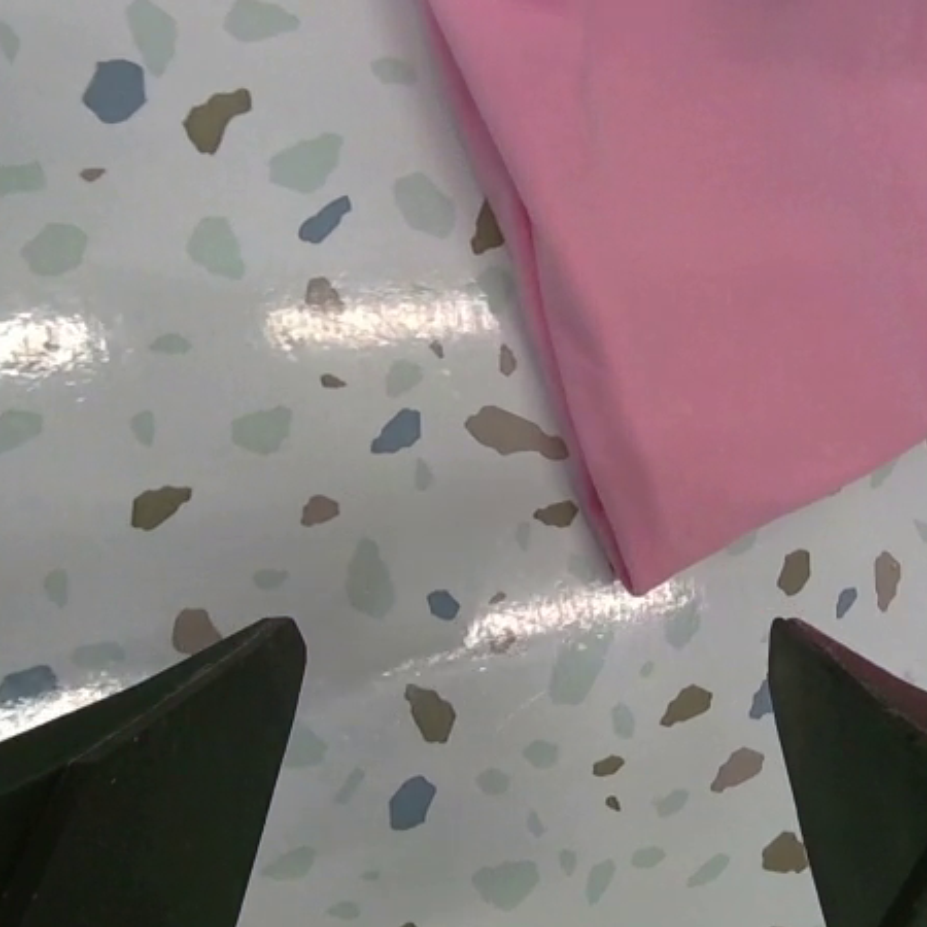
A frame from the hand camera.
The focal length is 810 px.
> Which direction and how far sideways to align the fingertips with the pinched pink cloth near (x=802, y=225)?
Right by 7.9 cm.
> camera to the pinched pink cloth near (x=802, y=225) distance pls
24.7 cm.
